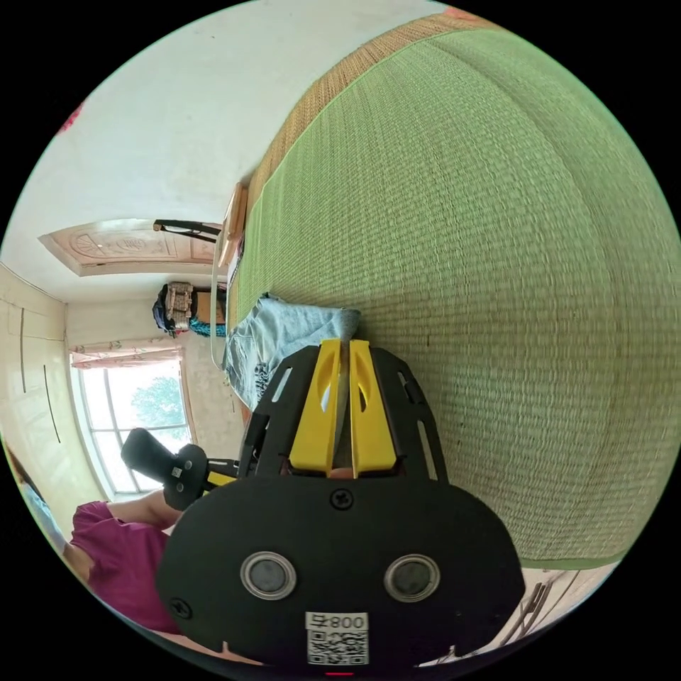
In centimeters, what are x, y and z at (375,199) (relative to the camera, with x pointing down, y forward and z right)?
(-17.4, 19.8, 3.8)

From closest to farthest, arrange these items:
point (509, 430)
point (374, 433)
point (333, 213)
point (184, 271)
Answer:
point (374, 433) < point (509, 430) < point (333, 213) < point (184, 271)

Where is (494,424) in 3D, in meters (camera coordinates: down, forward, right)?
(0.059, 0.118, 0.114)

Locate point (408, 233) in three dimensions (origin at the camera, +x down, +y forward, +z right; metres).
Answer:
(-0.109, 0.170, 0.063)

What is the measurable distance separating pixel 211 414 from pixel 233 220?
10.813 feet

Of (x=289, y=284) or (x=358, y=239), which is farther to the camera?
(x=289, y=284)

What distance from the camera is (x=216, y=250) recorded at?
3.481ft

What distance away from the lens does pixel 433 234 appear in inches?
5.91

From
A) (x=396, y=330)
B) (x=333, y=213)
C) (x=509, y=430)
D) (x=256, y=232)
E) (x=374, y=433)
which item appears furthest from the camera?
(x=256, y=232)

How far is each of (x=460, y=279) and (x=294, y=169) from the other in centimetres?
49.5

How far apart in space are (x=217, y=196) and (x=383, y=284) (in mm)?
1264

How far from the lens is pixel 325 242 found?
280 millimetres

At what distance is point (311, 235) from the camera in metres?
0.315

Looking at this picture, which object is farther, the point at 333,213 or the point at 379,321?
the point at 333,213

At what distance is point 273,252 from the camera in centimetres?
46.5

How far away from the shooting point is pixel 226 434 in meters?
3.018

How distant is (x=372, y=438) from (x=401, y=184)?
0.777ft

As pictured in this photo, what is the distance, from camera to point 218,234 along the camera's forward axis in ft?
3.512

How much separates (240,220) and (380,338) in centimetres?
96.1

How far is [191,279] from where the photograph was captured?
1.951m

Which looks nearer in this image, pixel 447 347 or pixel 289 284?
pixel 447 347

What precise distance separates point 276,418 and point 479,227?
0.185 m

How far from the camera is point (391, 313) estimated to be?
0.196m
